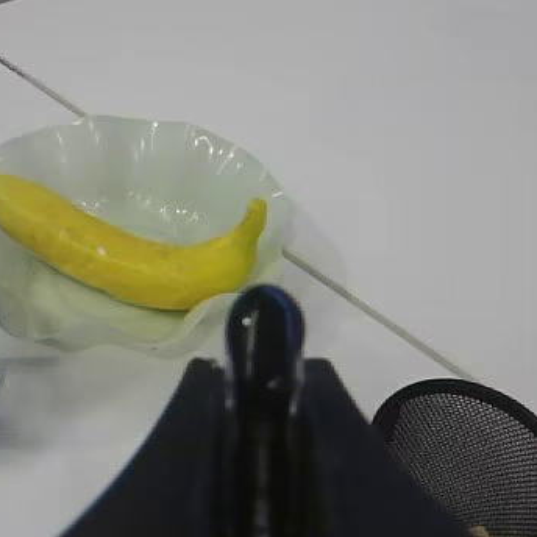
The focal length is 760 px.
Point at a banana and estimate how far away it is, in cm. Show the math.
Position in the image: (142, 272)
Edge pixels: (8, 234), (255, 258)
Apparent size = √((255 - 8)² + (258 - 234)²) = 248 px
Real size ≈ 16.3 cm
Depth = focal length · real size / apparent size = 760 · 16.3 / 248 = 50.0 cm
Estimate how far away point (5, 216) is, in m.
0.488
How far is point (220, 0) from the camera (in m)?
0.876
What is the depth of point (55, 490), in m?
0.393
